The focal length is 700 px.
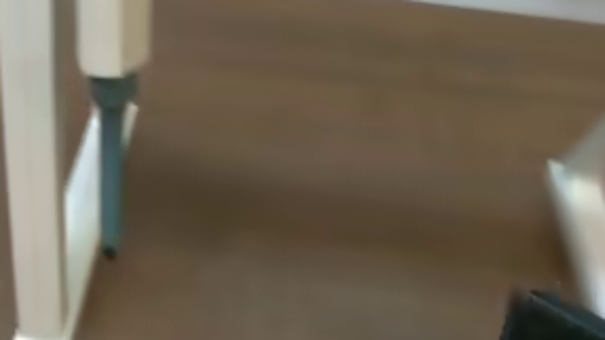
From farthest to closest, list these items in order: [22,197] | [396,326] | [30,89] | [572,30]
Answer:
[572,30] → [396,326] → [22,197] → [30,89]

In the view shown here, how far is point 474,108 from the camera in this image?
1.629ft

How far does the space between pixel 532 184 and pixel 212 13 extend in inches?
9.95

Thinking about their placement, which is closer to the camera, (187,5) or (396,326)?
(396,326)

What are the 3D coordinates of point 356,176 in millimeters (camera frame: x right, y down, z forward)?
(31, 3, 439)

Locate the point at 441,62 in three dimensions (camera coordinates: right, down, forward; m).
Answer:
(0.099, -0.080, 0.525)

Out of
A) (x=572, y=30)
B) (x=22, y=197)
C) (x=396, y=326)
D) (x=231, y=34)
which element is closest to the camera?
(x=22, y=197)

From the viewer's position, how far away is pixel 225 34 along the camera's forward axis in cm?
51.0

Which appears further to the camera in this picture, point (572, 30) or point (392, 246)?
point (572, 30)

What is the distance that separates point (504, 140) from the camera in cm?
48.0

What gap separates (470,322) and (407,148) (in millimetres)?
121

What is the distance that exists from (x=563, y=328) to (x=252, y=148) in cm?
35.1

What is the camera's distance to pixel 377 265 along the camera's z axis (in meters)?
0.400

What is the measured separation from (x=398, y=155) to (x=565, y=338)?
0.361 meters

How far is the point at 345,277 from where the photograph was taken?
1.284 ft

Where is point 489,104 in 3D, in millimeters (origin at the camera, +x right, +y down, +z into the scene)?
(126, -47, 502)

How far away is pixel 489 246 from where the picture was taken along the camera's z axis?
1.383 ft

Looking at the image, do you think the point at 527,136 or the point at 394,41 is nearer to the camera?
the point at 527,136

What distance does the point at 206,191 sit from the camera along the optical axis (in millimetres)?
413

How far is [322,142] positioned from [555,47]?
8.57 inches

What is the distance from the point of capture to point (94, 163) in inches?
15.49

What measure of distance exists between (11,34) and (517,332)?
0.633 feet

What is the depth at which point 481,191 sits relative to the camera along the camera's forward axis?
1.468 feet
